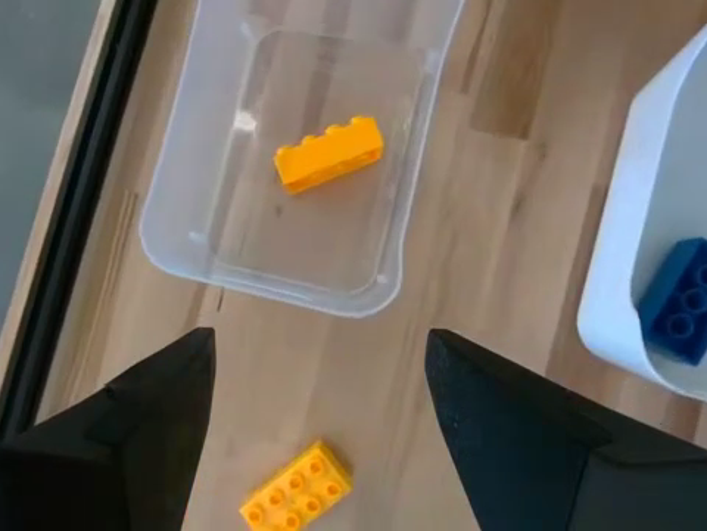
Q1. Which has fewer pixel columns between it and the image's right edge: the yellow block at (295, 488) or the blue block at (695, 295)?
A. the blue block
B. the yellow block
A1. A

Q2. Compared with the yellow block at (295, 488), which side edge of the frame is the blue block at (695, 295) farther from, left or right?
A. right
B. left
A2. B

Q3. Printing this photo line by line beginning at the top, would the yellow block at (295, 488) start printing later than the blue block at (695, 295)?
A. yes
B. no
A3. A

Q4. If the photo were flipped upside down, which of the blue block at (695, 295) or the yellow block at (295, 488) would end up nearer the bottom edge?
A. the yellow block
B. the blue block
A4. B

